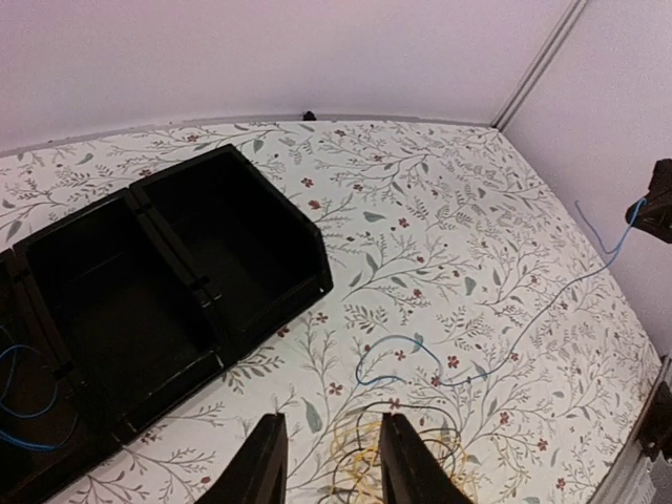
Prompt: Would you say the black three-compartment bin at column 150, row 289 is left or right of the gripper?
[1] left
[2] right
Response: [1]

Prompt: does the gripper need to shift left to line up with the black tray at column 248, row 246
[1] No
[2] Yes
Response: [2]

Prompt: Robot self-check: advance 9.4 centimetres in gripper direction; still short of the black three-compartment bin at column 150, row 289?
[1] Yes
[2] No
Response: [1]

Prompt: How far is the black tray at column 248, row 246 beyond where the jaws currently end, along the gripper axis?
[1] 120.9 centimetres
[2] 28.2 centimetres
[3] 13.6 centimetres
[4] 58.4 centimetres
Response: [2]

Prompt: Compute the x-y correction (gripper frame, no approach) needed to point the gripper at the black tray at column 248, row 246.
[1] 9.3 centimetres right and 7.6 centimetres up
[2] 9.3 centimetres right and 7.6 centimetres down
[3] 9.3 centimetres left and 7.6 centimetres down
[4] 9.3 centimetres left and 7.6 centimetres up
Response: [3]

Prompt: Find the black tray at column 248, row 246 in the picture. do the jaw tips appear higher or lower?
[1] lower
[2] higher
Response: [1]

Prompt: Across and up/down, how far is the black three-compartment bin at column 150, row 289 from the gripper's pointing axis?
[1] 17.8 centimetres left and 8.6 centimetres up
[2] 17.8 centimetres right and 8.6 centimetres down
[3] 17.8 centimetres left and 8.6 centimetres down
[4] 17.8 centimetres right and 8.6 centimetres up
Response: [3]

